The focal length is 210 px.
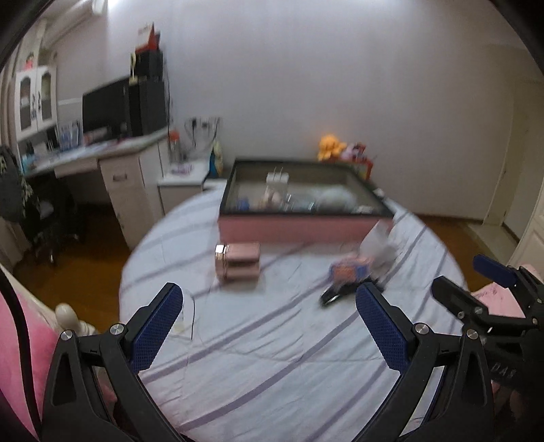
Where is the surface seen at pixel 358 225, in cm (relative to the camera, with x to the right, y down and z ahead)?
(14.0, 0.3, 29.9)

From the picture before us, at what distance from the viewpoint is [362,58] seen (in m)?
1.02

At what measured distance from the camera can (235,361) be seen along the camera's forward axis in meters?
0.16

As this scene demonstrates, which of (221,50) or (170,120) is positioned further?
(170,120)

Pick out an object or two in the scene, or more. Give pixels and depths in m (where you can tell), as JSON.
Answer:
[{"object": "pink jar", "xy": [238, 267], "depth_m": 0.236}, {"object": "desk", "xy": [85, 153]}, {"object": "striped bedsheet", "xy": [272, 357], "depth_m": 0.168}, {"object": "pink storage box", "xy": [303, 207], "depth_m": 0.310}]

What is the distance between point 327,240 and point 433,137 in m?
1.88

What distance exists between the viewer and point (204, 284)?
0.784 feet

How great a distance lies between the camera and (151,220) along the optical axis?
1125 millimetres

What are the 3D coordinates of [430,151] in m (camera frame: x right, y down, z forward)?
(1.478, -0.653, 1.375)

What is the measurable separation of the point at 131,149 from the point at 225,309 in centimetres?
103.8

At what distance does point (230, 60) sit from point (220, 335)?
1482 millimetres

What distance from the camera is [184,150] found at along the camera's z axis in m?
1.39

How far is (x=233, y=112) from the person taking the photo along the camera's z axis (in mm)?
1266

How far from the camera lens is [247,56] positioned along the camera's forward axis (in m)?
1.04

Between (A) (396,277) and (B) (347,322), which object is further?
(A) (396,277)

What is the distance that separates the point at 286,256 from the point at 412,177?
6.066ft

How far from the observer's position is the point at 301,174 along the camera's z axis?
19.19 inches

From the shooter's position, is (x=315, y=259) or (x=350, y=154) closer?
(x=315, y=259)
